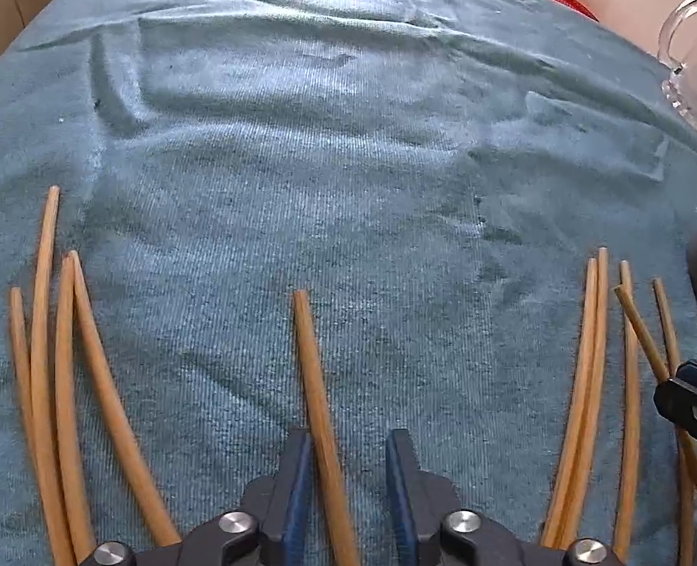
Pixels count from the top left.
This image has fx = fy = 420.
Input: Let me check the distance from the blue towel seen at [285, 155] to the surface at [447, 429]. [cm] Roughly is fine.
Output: 13 cm
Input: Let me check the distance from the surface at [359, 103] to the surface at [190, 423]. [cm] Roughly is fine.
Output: 16 cm
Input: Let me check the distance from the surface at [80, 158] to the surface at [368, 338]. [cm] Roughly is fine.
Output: 15 cm
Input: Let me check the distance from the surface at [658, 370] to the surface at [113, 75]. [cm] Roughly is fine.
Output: 31 cm
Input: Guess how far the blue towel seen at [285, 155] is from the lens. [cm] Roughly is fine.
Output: 17 cm
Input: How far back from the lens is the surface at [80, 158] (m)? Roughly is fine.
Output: 0.15 m
